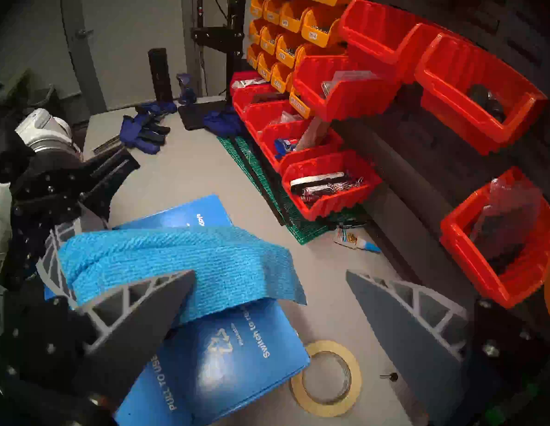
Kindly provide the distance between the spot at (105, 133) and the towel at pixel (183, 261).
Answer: 76.7 centimeters
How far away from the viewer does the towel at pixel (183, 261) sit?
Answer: Roughly 12.5 centimeters.
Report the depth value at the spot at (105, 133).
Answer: The depth is 64.3 centimeters.
